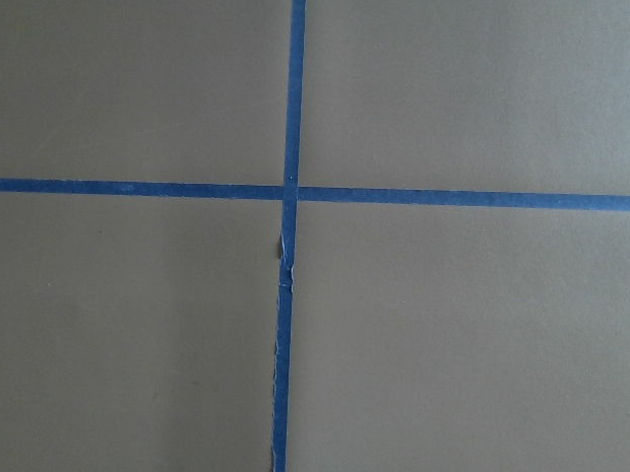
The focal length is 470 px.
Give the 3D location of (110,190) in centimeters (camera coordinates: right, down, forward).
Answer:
(-15.1, -3.4, 34.6)

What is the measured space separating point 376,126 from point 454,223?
8.7cm

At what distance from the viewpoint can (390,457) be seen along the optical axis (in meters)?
0.327

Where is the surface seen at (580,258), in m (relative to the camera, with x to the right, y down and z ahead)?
(0.180, 0.015, 0.316)

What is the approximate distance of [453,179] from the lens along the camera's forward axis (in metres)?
0.324

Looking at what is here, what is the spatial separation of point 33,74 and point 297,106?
0.202 metres

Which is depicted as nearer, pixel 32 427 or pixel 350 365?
pixel 350 365

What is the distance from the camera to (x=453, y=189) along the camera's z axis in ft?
1.063

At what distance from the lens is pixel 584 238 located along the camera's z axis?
0.316 m

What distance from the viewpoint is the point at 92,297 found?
347 millimetres

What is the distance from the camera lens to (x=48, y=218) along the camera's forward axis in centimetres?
35.1

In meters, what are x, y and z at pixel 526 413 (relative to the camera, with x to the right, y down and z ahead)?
(0.144, 0.121, 0.319)

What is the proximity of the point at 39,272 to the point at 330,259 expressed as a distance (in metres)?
0.218

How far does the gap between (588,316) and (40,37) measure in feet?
1.453

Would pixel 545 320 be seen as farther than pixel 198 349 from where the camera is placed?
No

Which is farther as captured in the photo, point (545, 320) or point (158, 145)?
point (158, 145)

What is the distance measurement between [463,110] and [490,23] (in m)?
0.062

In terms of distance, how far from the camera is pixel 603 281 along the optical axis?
0.315m

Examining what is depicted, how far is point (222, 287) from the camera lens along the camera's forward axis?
13.32 inches

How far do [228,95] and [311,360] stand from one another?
0.199 meters

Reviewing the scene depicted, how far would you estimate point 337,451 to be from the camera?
0.330 metres
